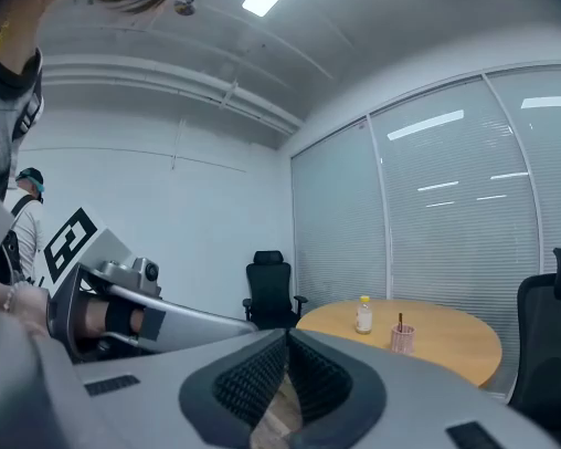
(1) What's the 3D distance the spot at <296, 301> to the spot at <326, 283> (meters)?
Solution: It comes to 0.558 meters.
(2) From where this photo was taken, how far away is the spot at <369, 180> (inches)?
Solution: Somewhere near 53.4 inches.
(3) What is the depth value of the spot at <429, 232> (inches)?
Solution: About 37.5 inches from the camera.
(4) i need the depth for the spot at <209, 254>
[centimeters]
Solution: The spot at <209, 254> sits about 167.9 centimeters away.
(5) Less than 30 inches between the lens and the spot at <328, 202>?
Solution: No.
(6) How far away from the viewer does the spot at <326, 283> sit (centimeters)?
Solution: I'd estimate 164.3 centimeters.
